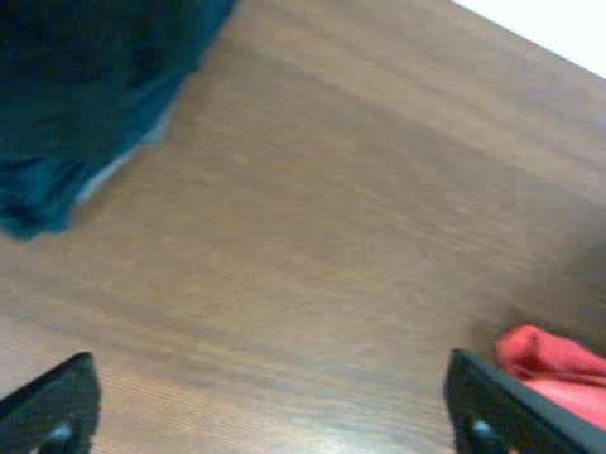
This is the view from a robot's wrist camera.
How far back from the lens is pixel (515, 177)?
41.0 cm
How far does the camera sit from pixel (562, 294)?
40.4 cm
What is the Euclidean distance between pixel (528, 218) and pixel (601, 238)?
8.9 cm
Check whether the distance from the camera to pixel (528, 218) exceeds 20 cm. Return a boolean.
True
